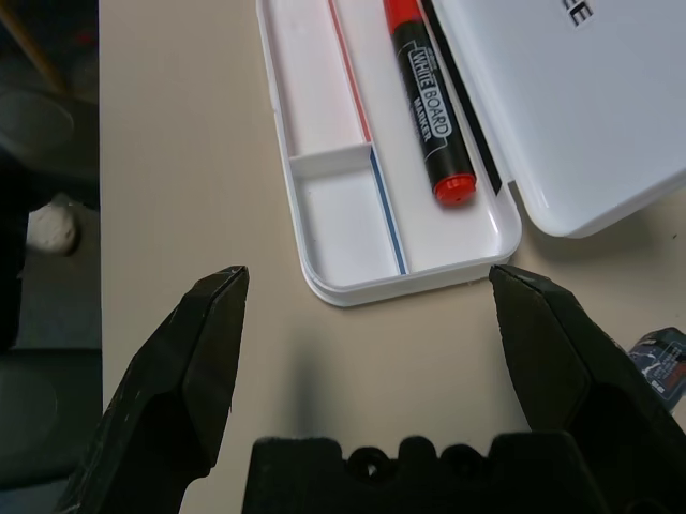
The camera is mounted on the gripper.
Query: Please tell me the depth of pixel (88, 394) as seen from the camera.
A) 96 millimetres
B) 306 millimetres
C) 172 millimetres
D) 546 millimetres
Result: B
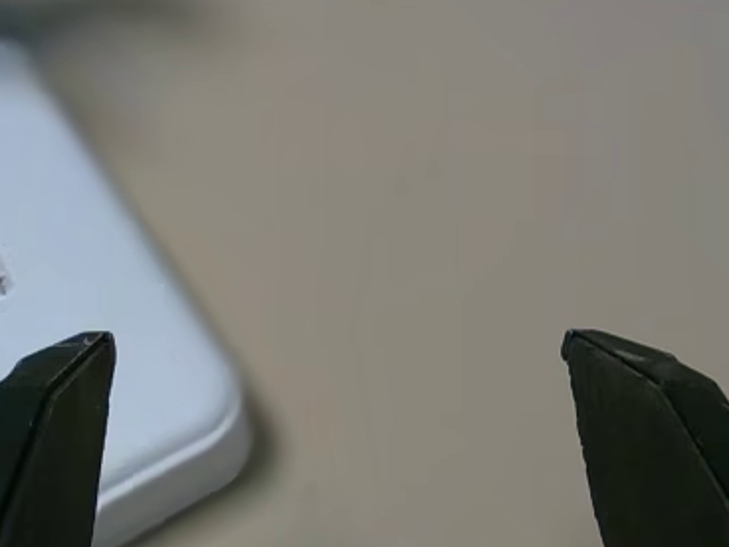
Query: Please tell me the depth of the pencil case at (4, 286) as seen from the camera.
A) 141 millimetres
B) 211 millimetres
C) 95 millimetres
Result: B
